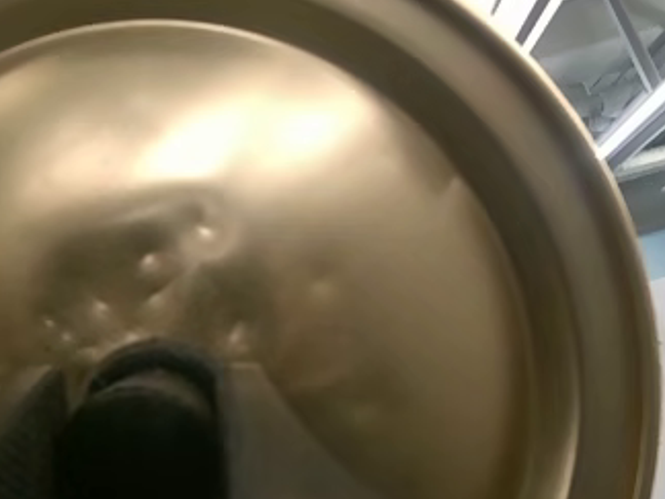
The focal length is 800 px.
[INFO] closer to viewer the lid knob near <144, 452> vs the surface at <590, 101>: The lid knob near <144, 452>.
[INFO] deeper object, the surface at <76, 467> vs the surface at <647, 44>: The surface at <647, 44>.
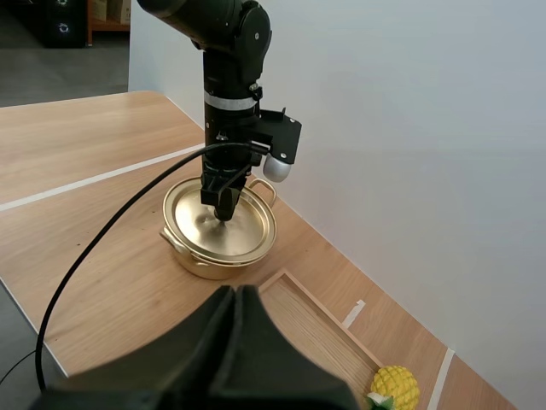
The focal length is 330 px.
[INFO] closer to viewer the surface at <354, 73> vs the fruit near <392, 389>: The fruit near <392, 389>.
